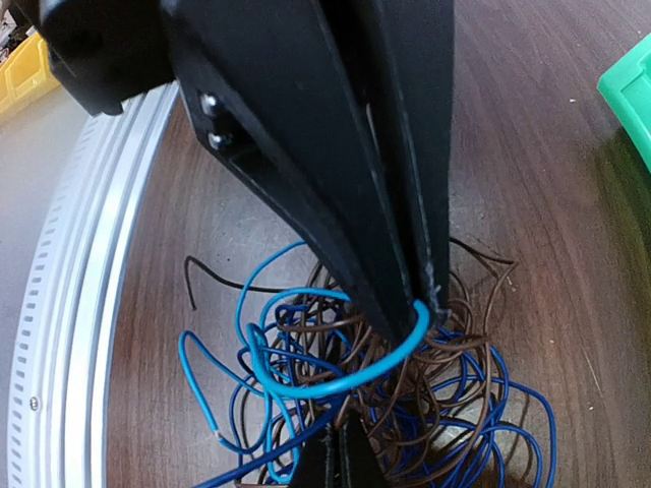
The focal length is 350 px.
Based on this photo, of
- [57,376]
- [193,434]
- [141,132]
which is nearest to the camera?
[193,434]

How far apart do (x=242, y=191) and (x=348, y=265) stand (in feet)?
0.466

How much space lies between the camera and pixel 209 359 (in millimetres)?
153

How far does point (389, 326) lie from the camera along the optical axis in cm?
6.7

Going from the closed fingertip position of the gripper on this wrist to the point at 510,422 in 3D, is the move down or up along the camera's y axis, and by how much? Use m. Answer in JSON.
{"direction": "down", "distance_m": 0.018}

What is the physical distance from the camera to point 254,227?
178mm

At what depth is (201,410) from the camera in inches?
5.67

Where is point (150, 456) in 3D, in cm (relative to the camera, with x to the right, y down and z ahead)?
(-9.4, 11.2, 13.8)

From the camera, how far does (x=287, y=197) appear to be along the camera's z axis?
79mm

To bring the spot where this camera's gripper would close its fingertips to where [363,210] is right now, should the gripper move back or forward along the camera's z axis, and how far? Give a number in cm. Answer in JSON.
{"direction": "back", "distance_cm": 3.9}

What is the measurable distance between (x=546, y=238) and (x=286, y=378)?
131 mm

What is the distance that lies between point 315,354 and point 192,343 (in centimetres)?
6.5

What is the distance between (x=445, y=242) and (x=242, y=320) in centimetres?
12.2

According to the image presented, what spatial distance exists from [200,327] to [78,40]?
147 mm

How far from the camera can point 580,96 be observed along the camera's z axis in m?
0.165

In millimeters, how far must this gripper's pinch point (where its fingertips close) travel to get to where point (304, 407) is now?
34

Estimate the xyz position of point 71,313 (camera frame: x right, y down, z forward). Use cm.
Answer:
(-17.8, 4.9, 18.8)

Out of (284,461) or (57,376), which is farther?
(57,376)

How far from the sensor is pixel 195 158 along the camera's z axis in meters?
0.213

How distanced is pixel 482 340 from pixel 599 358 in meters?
0.058

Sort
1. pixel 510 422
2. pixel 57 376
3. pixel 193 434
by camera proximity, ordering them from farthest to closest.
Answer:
pixel 57 376 > pixel 193 434 > pixel 510 422

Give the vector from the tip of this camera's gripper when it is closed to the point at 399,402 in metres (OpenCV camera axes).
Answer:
(0.025, 0.008, 0.032)

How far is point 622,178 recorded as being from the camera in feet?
0.454

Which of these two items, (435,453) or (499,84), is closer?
(435,453)

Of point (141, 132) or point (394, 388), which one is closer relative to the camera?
point (394, 388)

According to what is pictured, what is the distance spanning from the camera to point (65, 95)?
349 millimetres

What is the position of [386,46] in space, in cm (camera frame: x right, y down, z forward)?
(0.8, -2.8, 4.4)
